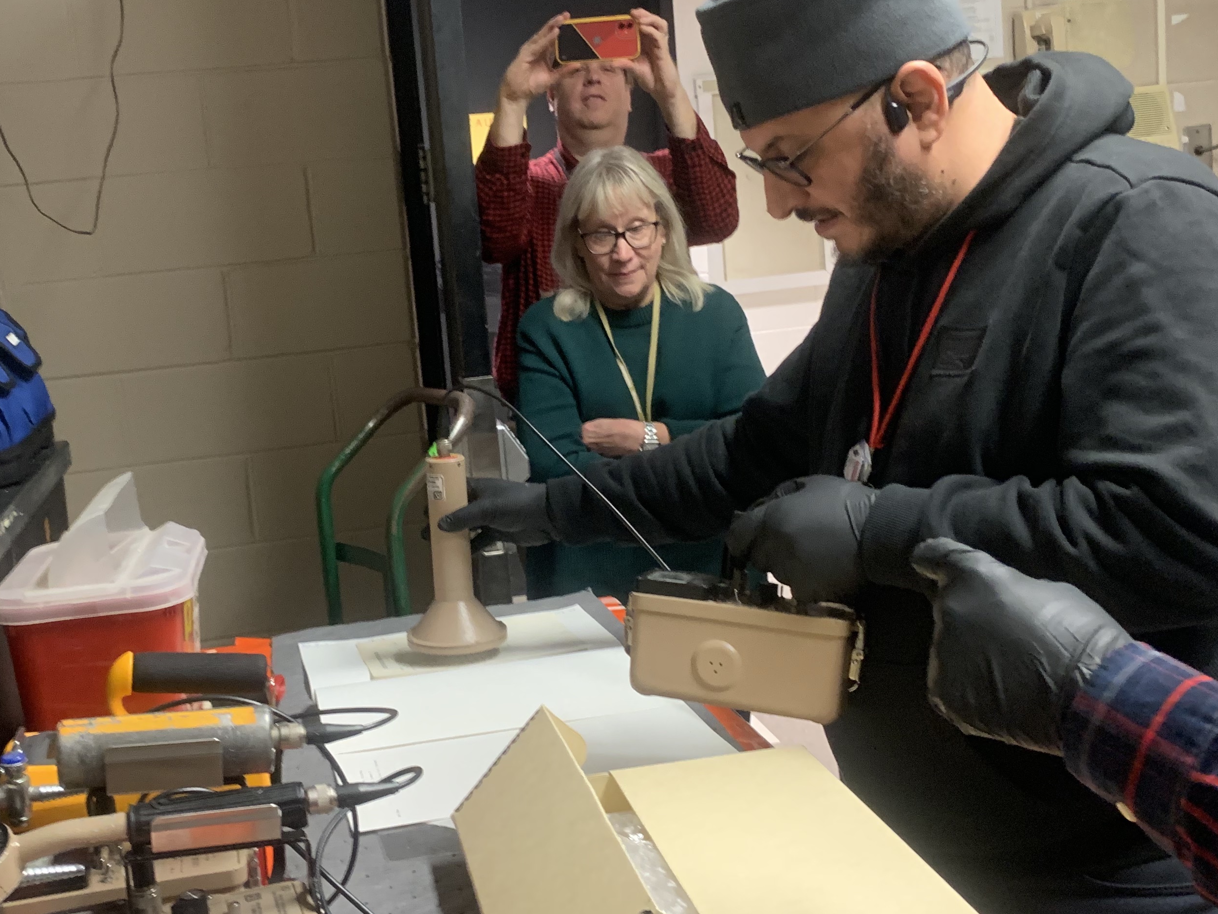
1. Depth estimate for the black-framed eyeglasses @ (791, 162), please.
107.1 cm
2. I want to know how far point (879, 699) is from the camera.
100.4 cm
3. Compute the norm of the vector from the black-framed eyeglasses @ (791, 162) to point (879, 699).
39.0 cm
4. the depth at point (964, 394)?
94.8 cm
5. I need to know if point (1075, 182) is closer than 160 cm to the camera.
Yes
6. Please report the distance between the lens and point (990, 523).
88.7 cm
